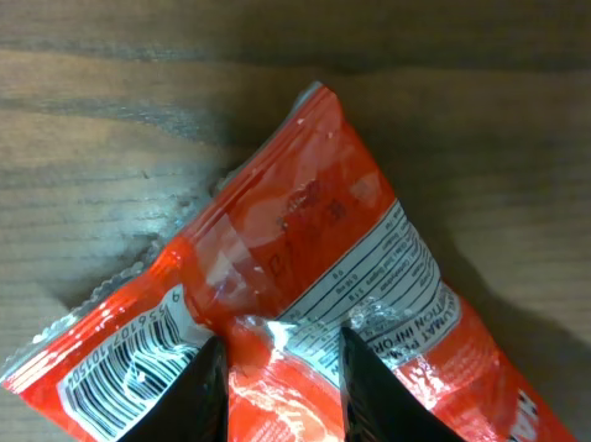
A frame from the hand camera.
The white barcode label at (x=111, y=388): lateral and vertical shift needed to align the TCP in meters?
left 0.039 m, down 0.007 m
How far are the gripper fingertips from the packet at (x=298, y=261) in meters?
0.029 m
Find the depth of the white barcode label at (x=111, y=388). Give it in meters.
0.098 m
